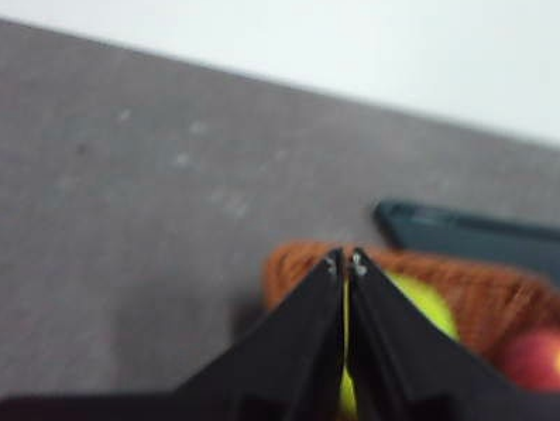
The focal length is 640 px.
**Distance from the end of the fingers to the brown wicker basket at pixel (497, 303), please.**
~11.4 inches.

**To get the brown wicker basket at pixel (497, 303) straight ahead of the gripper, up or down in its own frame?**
Down.

